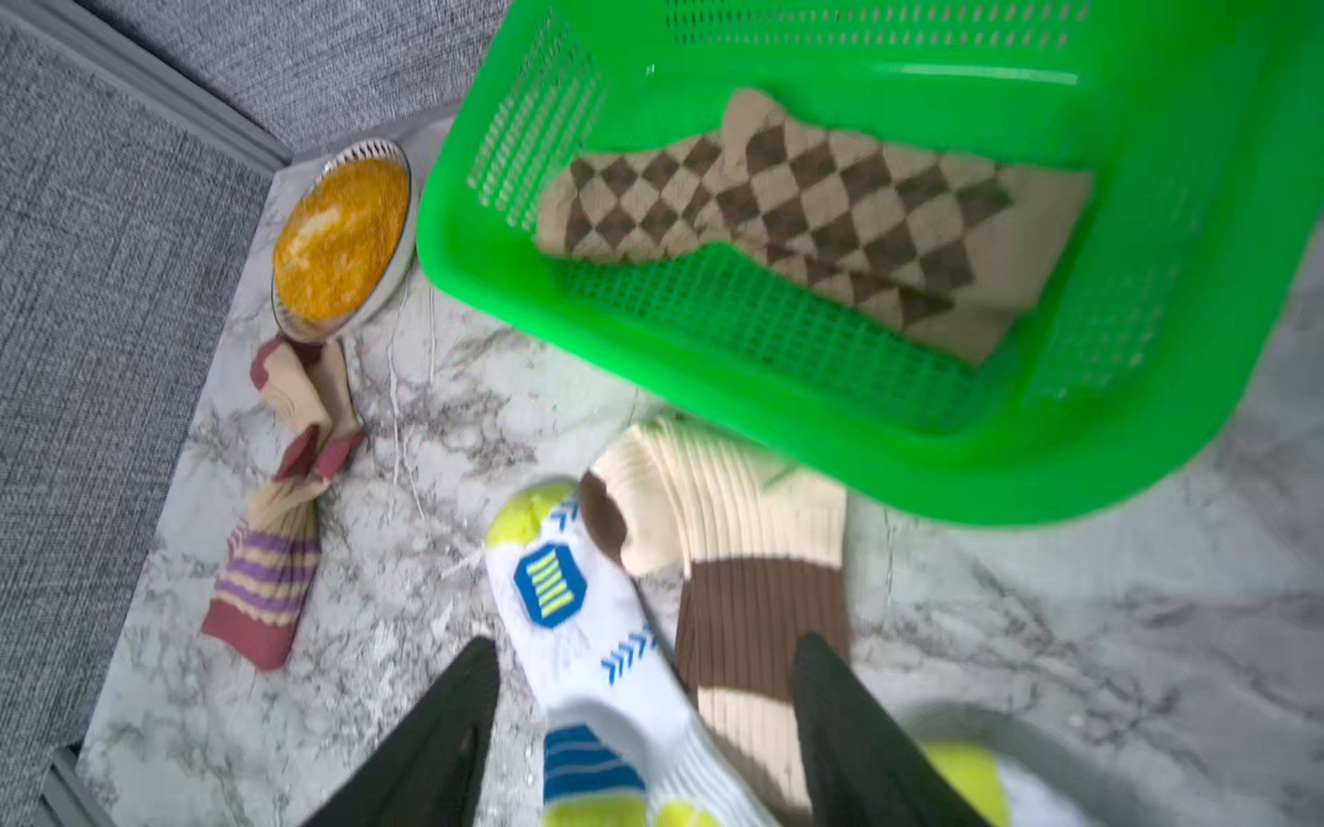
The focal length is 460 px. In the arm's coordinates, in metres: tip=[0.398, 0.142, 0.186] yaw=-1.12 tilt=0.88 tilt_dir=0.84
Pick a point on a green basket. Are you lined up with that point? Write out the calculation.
Green basket: pixel (1156, 93)
Spot straight below the gripper: (781, 609)
Error right in the image ≈ 0.182 m
Error up in the image ≈ 0.200 m
Image right, in the arm's axes = (cos(yaw), sin(yaw)) = (cos(-1.12), sin(-1.12)) = (0.436, -0.900)
Image up, in the arm's axes = (-sin(yaw), cos(yaw)) = (0.900, 0.436)
Move = error right × image right + error up × image up = 0.182 × (0.436, -0.900) + 0.200 × (0.900, 0.436) = (0.259, -0.077) m
Target = tip + move = (0.398, 0.142) + (0.259, -0.077) = (0.657, 0.065) m
Distance to move = √(0.259² + (-0.077)²) = 0.270 m
Lined up (within 0.02 m)? 0.270 ≥ 0.02, so no
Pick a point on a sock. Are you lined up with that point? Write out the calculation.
Sock: pixel (710, 504)
Spot straight below the gripper: (781, 609)
Error right in the image ≈ -0.036 m
Error up in the image ≈ 0.052 m
Image right, in the arm's axes = (cos(yaw), sin(yaw)) = (cos(-1.12), sin(-1.12)) = (0.436, -0.900)
Image up, in the arm's axes = (-sin(yaw), cos(yaw)) = (0.900, 0.436)
Move = error right × image right + error up × image up = -0.036 × (0.436, -0.900) + 0.052 × (0.900, 0.436) = (0.031, 0.055) m
Target = tip + move = (0.398, 0.142) + (0.031, 0.055) = (0.429, 0.197) m
Distance to move = √(0.031² + 0.055²) = 0.063 m
Lined up (within 0.02 m)? 0.063 ≥ 0.02, so no
